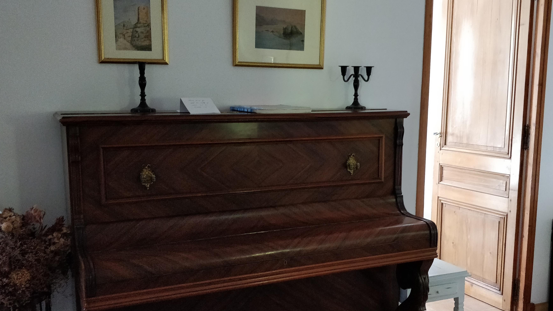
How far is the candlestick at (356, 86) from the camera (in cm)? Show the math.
Edges: (355, 66), (355, 110)
Actual span ≈ 20.2 cm
Span in the image = 110 - 66 = 44 px
Focal length ≈ 510 px
Distance from the camera = focal length * actual span / span in the image = 510 * 20.2 / 44 = 234.1 cm
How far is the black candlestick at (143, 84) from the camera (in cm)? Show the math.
Edges: (143, 62), (142, 113)
Actual span ≈ 20.8 cm
Span in the image = sqrt((143 - 142)^2 + (113 - 62)^2) = 51 px
Distance from the camera = focal length * actual span / span in the image = 510 * 20.8 / 51 = 208.0 cm
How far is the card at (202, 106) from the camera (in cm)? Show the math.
Edges: (179, 111), (220, 111)
Actual span ≈ 16.7 cm
Span in the image = 220 - 179 = 41 px
Distance from the camera = focal length * actual span / span in the image = 510 * 16.7 / 41 = 207.7 cm
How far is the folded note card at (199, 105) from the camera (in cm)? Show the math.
Edges: (179, 110), (219, 110)
Actual span ≈ 16.6 cm
Span in the image = 219 - 179 = 40 px
Distance from the camera = focal length * actual span / span in the image = 510 * 16.6 / 40 = 211.7 cm
